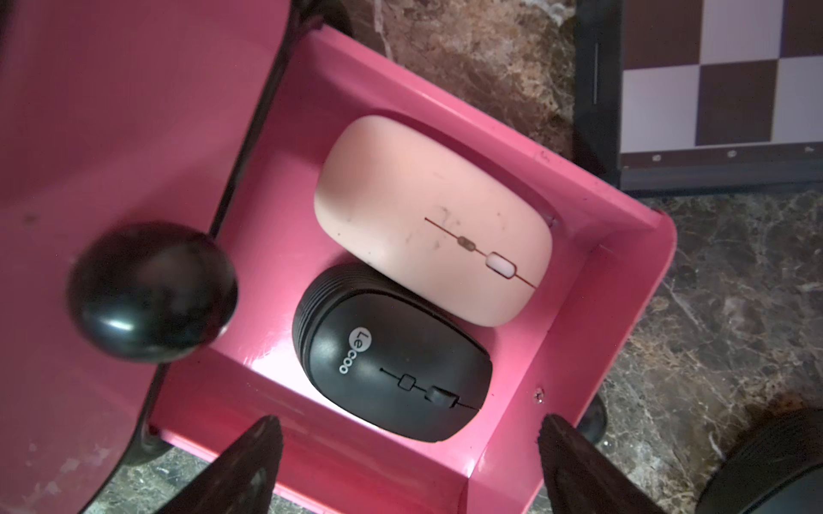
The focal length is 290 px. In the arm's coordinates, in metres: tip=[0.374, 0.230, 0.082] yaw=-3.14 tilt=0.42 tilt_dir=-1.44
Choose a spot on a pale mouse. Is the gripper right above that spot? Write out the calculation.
Pale mouse: pixel (407, 204)
Spot straight below the gripper: (413, 381)
Error right in the image ~ -0.003 m
Error up in the image ~ 0.073 m
Image right, in the arm's axes = (cos(yaw), sin(yaw)) = (cos(-3.14), sin(-3.14)) = (-1.000, -0.002)
Image up, in the arm's axes = (-sin(yaw), cos(yaw)) = (0.002, -1.000)
Move = error right * image right + error up * image up = -0.003 * (-1.000, -0.002) + 0.073 * (0.002, -1.000) = (0.003, -0.073) m
New position = tip + move = (0.374, 0.230) + (0.003, -0.073) = (0.377, 0.157) m
Length of the move = sqrt(0.003**2 + (-0.073)**2) = 0.073 m
Lined up (within 0.02 m)? 0.073 >= 0.02, so no
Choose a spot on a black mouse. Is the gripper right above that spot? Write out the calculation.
Black mouse: pixel (387, 357)
Spot straight below the gripper: (413, 381)
Error right in the image ~ -0.012 m
Error up in the image ~ 0.011 m
Image right, in the arm's axes = (cos(yaw), sin(yaw)) = (cos(-3.14), sin(-3.14)) = (-1.000, -0.002)
Image up, in the arm's axes = (-sin(yaw), cos(yaw)) = (0.002, -1.000)
Move = error right * image right + error up * image up = -0.012 * (-1.000, -0.002) + 0.011 * (0.002, -1.000) = (0.012, -0.011) m
New position = tip + move = (0.374, 0.230) + (0.012, -0.011) = (0.386, 0.219) m
Length of the move = sqrt(0.012**2 + (-0.011)**2) = 0.016 m
Lined up (within 0.02 m)? 0.016 < 0.02, so yes
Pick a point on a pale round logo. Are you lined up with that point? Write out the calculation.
Pale round logo: pixel (361, 336)
Spot straight below the gripper: (413, 381)
Error right in the image ~ -0.023 m
Error up in the image ~ 0.020 m
Image right, in the arm's axes = (cos(yaw), sin(yaw)) = (cos(-3.14), sin(-3.14)) = (-1.000, -0.002)
Image up, in the arm's axes = (-sin(yaw), cos(yaw)) = (0.002, -1.000)
Move = error right * image right + error up * image up = -0.023 * (-1.000, -0.002) + 0.020 * (0.002, -1.000) = (0.023, -0.020) m
New position = tip + move = (0.374, 0.230) + (0.023, -0.020) = (0.397, 0.210) m
Length of the move = sqrt(0.023**2 + (-0.020)**2) = 0.030 m
Lined up (within 0.02 m)? 0.030 >= 0.02, so no
